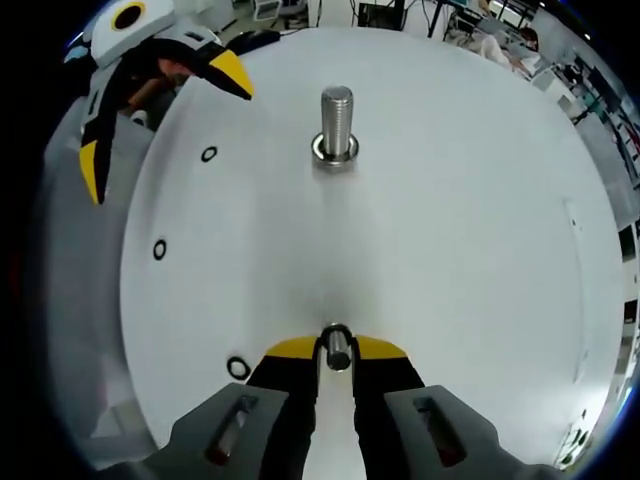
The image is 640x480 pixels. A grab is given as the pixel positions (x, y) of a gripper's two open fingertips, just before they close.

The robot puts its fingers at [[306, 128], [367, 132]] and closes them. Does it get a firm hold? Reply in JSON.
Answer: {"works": true}

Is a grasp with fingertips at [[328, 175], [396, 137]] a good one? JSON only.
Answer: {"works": false, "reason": "misses"}

